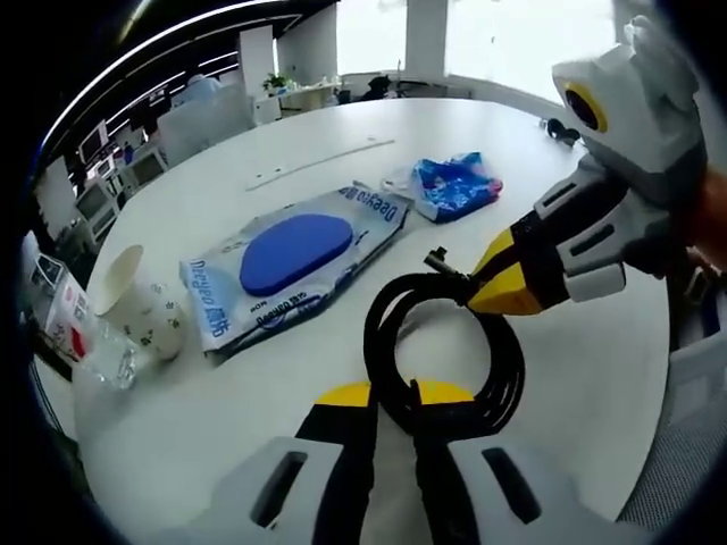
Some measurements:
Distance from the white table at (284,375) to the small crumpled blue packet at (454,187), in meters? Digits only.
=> 0.260
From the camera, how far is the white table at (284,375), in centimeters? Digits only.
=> 13.9
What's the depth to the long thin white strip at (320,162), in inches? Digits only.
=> 14.0
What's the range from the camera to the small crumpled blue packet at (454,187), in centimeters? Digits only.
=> 26.5
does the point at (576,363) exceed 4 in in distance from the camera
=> Yes
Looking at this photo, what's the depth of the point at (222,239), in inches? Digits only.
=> 9.1
